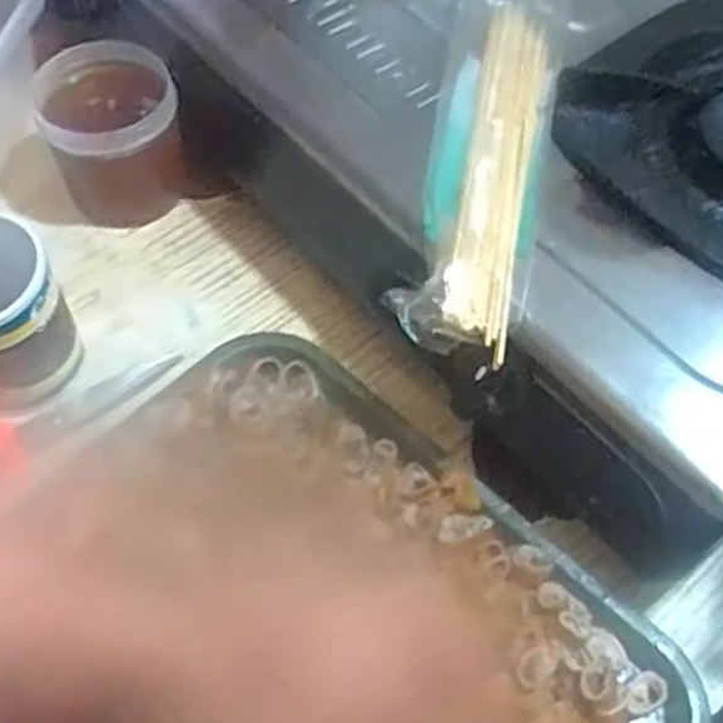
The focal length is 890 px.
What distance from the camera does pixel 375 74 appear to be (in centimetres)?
54.1

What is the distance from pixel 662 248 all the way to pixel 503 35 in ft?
0.554

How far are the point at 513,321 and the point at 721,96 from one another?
225mm

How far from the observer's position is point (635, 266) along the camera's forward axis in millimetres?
465

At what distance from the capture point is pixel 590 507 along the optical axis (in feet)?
1.651

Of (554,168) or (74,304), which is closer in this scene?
(554,168)

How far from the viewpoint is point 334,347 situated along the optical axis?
582 mm

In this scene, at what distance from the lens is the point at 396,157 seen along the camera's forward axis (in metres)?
0.495

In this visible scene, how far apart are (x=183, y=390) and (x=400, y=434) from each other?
0.429ft

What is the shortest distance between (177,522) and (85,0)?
41.7 cm

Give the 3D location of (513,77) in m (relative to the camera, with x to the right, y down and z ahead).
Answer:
(0.088, -0.165, 0.517)

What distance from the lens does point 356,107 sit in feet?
1.729

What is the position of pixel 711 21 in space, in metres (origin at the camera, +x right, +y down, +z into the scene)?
(0.220, -0.214, 0.557)

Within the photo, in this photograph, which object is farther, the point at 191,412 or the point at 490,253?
the point at 191,412

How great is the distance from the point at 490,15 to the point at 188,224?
248 millimetres

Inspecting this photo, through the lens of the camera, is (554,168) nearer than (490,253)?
No

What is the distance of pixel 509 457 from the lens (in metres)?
0.519

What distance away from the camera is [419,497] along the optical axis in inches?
19.57

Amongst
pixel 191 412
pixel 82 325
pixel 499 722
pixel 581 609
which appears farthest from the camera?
pixel 82 325

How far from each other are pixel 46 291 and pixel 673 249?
339mm

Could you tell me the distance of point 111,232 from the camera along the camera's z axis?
62.8cm

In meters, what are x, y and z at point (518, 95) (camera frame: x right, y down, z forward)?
(0.090, -0.152, 0.509)

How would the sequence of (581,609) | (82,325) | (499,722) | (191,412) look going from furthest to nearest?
(82,325)
(191,412)
(581,609)
(499,722)
